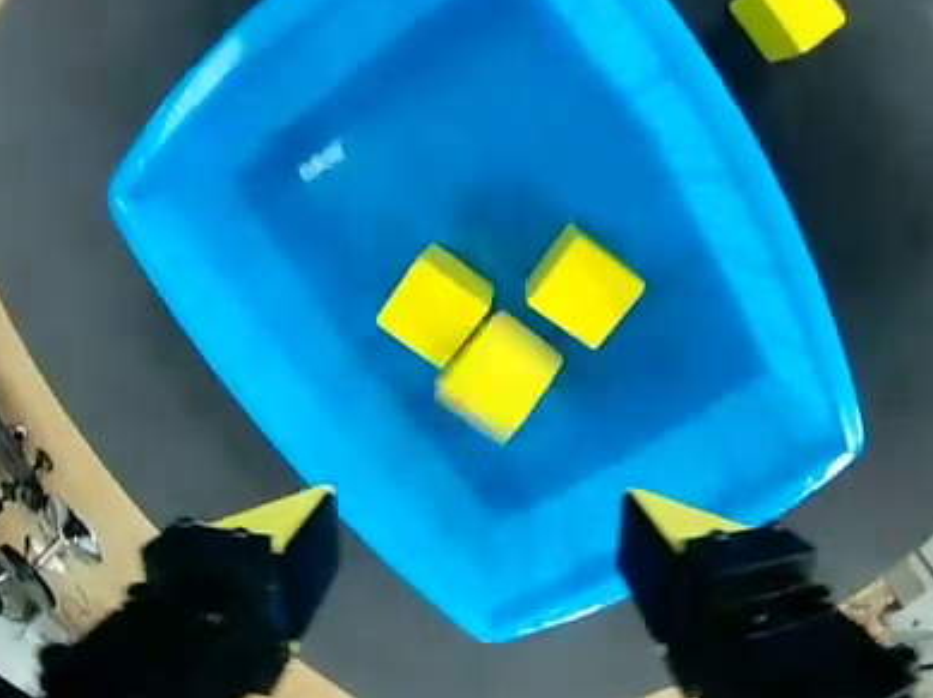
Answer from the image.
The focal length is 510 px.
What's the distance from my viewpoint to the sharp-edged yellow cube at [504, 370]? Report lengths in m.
0.174 m
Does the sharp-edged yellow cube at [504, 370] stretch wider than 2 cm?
yes
